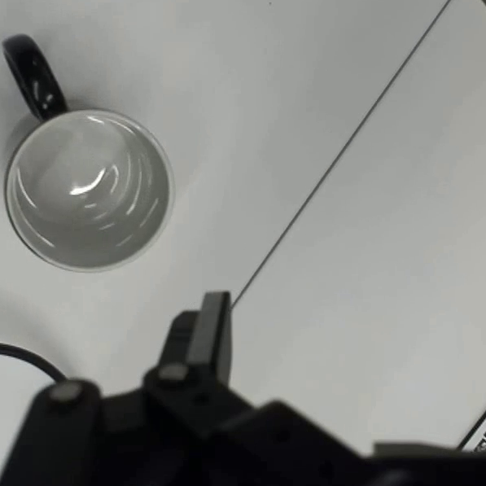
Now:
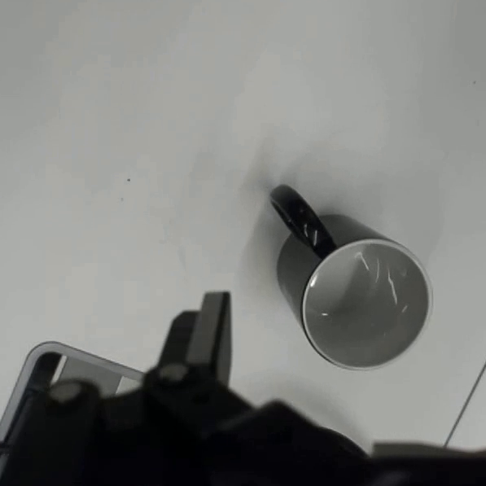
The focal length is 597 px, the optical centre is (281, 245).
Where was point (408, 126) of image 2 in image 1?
[191, 28]
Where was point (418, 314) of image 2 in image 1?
[158, 223]
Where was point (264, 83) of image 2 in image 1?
out of view
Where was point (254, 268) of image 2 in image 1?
out of view
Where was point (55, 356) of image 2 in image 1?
out of view
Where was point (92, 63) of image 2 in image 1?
out of view
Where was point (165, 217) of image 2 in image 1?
out of view
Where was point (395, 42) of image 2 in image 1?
out of view
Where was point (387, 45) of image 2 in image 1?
out of view
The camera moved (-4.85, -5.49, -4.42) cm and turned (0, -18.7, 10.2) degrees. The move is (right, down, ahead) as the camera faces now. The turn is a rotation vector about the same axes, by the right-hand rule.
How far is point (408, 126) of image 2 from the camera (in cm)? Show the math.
Match in image 1: (191, 28)
Lens distortion: small
Without the rotation = (191, 28) rotated by (0, 18.7, -10.2) degrees = (349, 31)
Shift in y = 31 − 126 = -95 px
Pixels from centre = 31 − 245 = -214 px
Depth = (focal length × move down − pixels from centre × move ahead) ÷ shift = (597 × (-5.49) − (-214) × (-4.42)) ÷ (-95) = (-3277.53 − 945.88) ÷ (-95) = -4223.41 ÷ (-95) = 44.5 cm
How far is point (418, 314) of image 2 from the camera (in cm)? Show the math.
Match in image 1: (158, 223)
Lens distortion: small
Without the rotation = (158, 223) rotated by (0, 18.7, -10.2) degrees = (352, 228)
Shift in y = 228 − 314 = -86 px
Pixels from centre = 228 − 245 = -17 px
Depth = (focal length × move down − pixels from centre × move ahead) ÷ shift = (597 × (-5.49) − (-17) × (-4.42)) ÷ (-86) = (-3277.53 − 75.14) ÷ (-86) = -3352.67 ÷ (-86) = 39.0 cm
